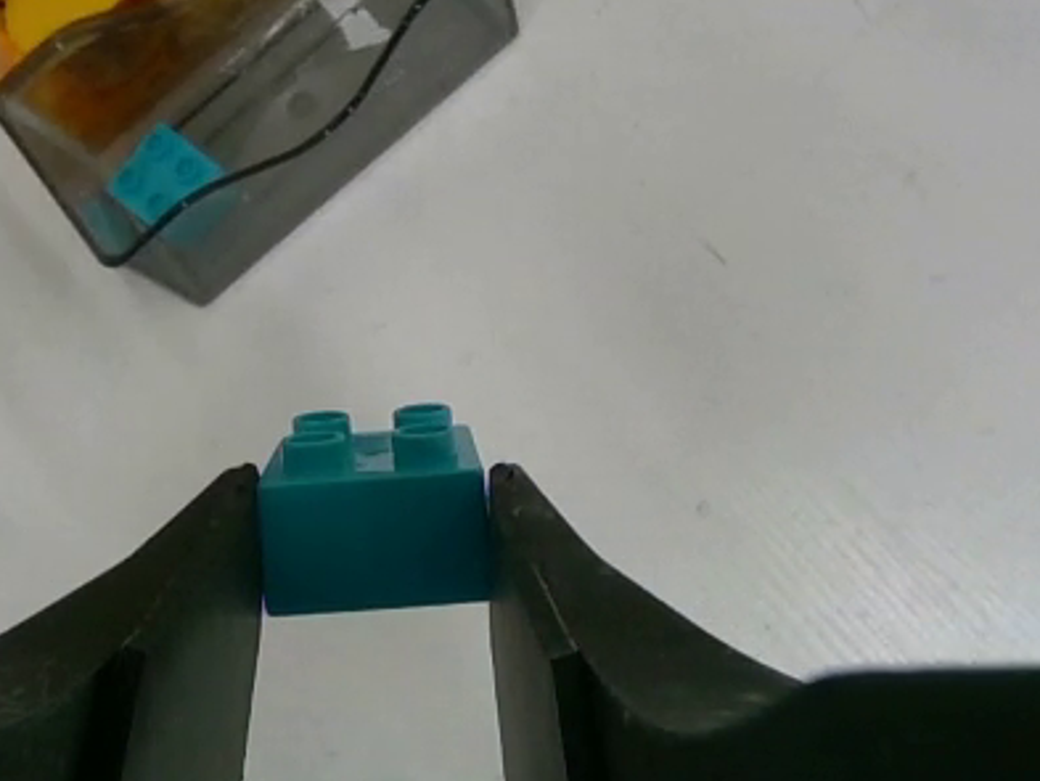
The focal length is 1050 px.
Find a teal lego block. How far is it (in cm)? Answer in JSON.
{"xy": [371, 520], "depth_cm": 14.2}
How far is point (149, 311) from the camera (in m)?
0.382
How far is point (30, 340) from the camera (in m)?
0.391
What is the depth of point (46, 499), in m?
0.374
